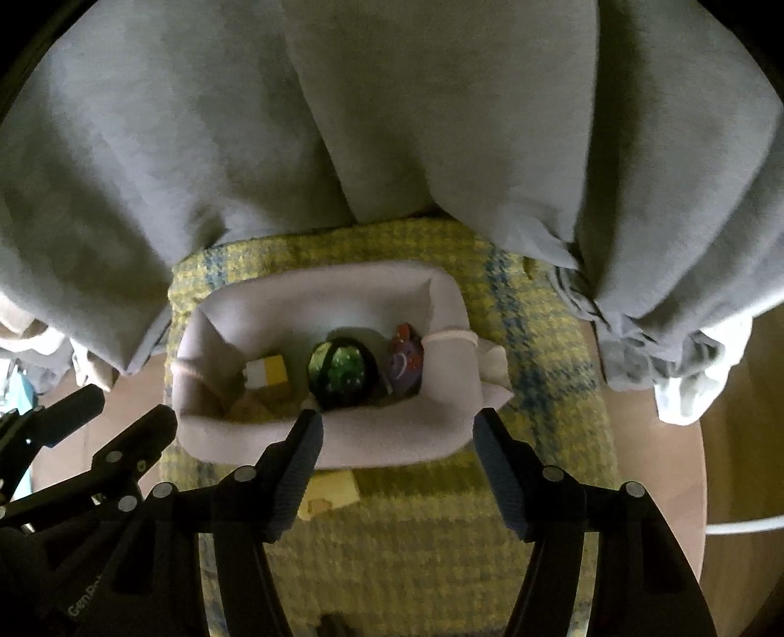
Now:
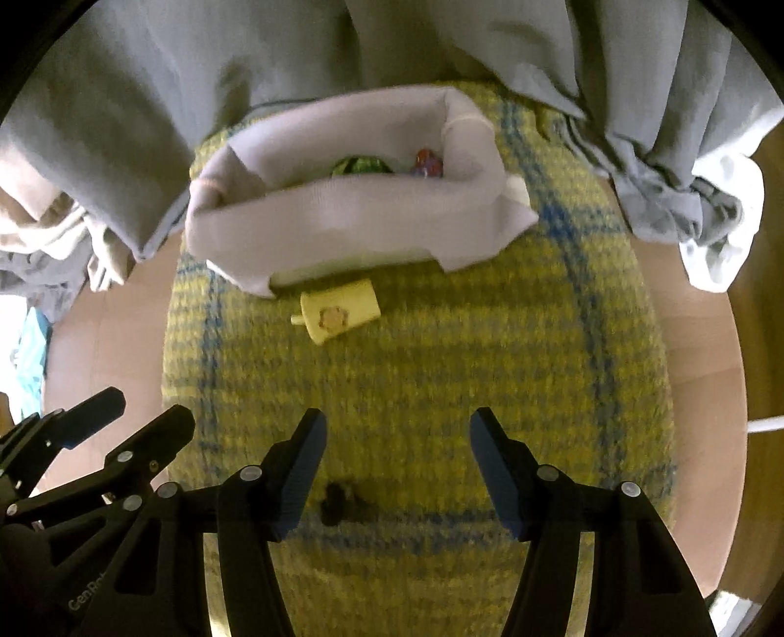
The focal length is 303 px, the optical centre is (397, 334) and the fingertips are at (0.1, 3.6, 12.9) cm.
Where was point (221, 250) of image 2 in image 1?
[210, 455]
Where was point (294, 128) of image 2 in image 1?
[273, 300]
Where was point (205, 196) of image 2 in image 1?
[189, 389]
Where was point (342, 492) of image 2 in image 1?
[333, 624]
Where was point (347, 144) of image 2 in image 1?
[328, 316]
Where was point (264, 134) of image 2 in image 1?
[243, 306]
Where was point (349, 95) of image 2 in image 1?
[329, 270]
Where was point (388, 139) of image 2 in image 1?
[369, 316]
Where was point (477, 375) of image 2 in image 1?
[444, 544]
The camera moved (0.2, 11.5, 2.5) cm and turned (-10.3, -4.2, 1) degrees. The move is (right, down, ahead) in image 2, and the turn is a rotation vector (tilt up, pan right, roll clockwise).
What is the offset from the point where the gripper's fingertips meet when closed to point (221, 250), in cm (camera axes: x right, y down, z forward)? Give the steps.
Same point in image 1: (210, 455)
Lens distortion: too large to triangulate
Estimated depth ~ 17.3 cm
Right of the camera ~ -11.8 cm
Down from the camera ~ -5.7 cm
Offset = (right, down, depth) - fingertips = (-11.8, -5.7, 17.3) - (0.1, 3.6, 12.9) = (-11.9, -9.3, 4.4) cm
Between the fingers? no
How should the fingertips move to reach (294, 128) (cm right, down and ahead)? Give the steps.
Same point in image 1: (273, 300)
Lens distortion: too large to triangulate
Estimated depth ~ 21.1 cm
Right of the camera ~ -9.1 cm
Down from the camera ~ -18.3 cm
Offset = (right, down, depth) - fingertips = (-9.1, -18.3, 21.1) - (0.1, 3.6, 12.9) = (-9.2, -21.9, 8.2) cm
Between the fingers? no
